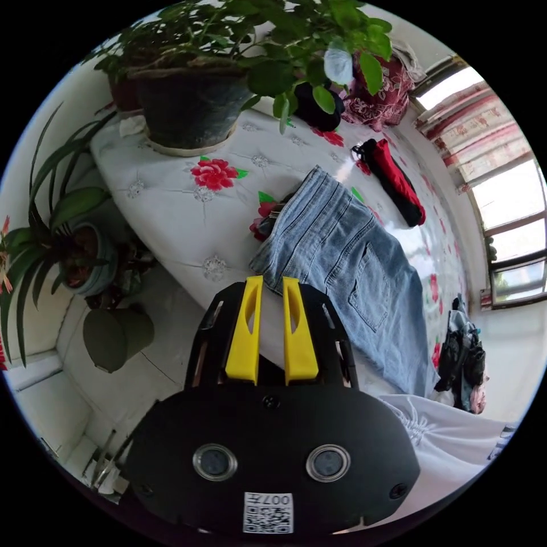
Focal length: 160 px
(1) What's the camera depth reading for pixel (268, 298)?
A) 71.0 cm
B) 11.1 cm
C) 38.2 cm
D) 20.6 cm
Solution: D) 20.6 cm
(2) Checking: how far is pixel (367, 334) from my camera right now?
A) 9.2 cm
B) 37.1 cm
C) 14.6 cm
D) 23.3 cm
Solution: D) 23.3 cm
(3) Say which is nearer to the lens: pixel (150, 370) or pixel (343, 316).
A) pixel (150, 370)
B) pixel (343, 316)
Solution: B) pixel (343, 316)
